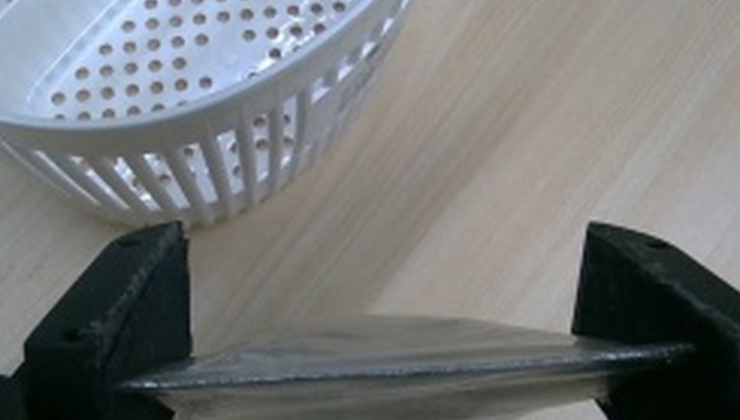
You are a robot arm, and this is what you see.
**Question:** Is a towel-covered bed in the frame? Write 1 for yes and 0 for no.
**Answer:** 0

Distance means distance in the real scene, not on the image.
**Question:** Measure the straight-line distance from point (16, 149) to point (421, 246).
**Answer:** approx. 13.1 centimetres

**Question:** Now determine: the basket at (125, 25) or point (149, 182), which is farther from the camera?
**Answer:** the basket at (125, 25)

